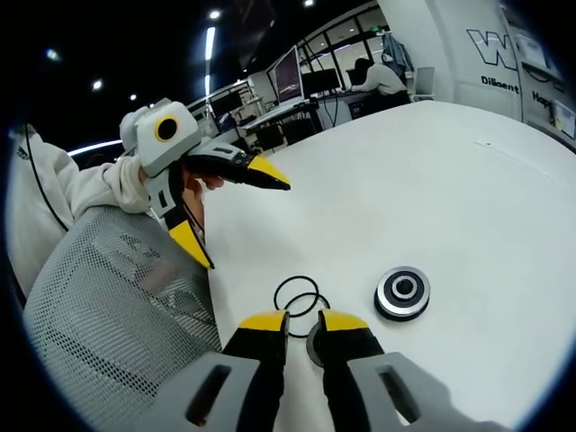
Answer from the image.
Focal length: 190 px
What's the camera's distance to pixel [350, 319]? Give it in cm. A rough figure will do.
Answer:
Around 9 centimeters.
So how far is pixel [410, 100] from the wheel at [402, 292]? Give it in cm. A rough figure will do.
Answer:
About 228 centimeters apart.
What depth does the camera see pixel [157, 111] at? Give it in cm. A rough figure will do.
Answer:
It's roughly 13 centimeters from the lens.
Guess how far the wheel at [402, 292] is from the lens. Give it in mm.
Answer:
Roughly 115 millimeters from the viewpoint.
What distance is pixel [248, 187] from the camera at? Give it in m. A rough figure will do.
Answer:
Looks like 0.41 meters.
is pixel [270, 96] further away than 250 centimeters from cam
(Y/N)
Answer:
Y
